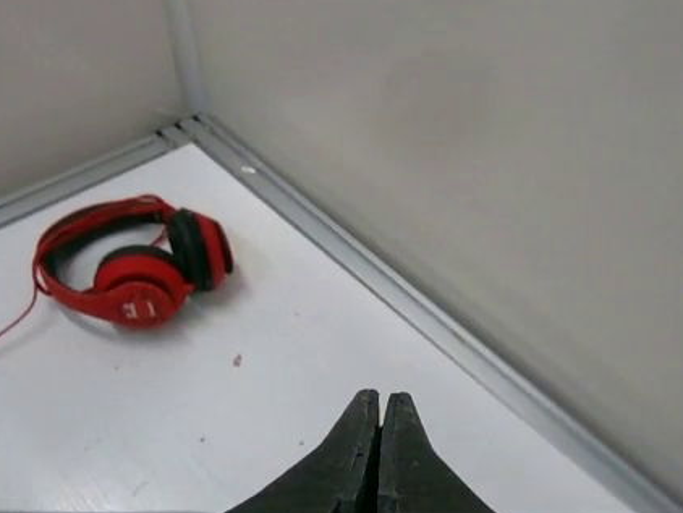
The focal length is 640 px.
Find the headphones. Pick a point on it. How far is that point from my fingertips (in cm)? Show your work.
Where the fingertips would meet: at (384, 405), depth ≈ 14.9 cm
Headphones: at (144, 280), depth ≈ 60.9 cm
Forward = object depth - fingertip depth = 60.9 - 14.9 = 46.0 cm
Right of the fingertips ≈ -24.9 cm
Down from the fingertips ≈ -6.1 cm
Distance = √(forward² + right² + down²) = √(46.0² + (-24.9)² + (-6.1)²) = 52.7 cm
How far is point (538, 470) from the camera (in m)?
0.623
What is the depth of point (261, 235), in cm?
76.4
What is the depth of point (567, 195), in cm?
52.9
